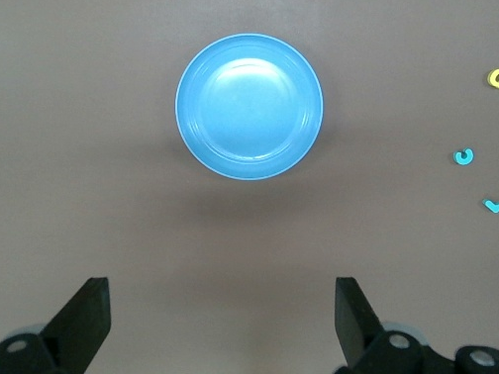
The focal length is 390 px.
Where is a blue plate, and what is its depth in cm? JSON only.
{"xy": [250, 107], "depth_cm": 53.6}
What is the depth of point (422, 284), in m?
0.593
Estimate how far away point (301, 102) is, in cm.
53.1
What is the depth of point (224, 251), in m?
0.584
